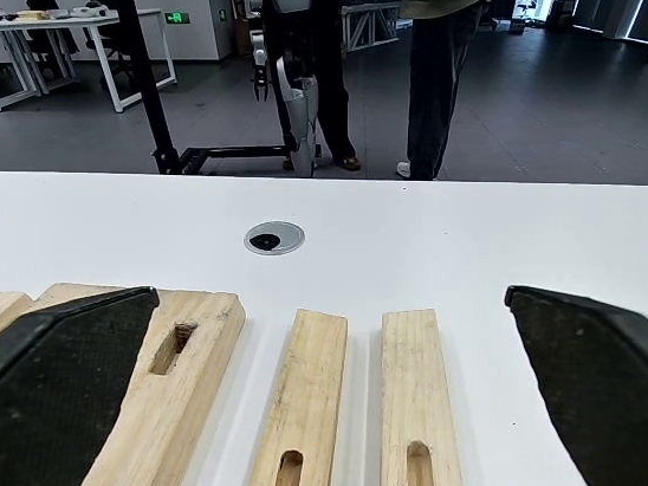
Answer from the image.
How far into the scene is the spot at pixel (418, 405), counting from the camera, in centimeters? ~17.8 centimeters
How far into the scene is the spot at pixel (56, 396), counting from the camera, in centimeters? ~6.2 centimeters
How far into the scene is the spot at pixel (435, 8), counting from the camera, in centimeters? ~145.1 centimeters
How far into the scene is the spot at pixel (92, 244), counting from the camera, in centimeters? ~35.4 centimeters
How far into the scene is the spot at pixel (161, 374), counting from the camera, in centimeters? ~21.0 centimeters
How far into the scene is the spot at pixel (574, 364), counting from the camera, in centimeters? ~6.7 centimeters
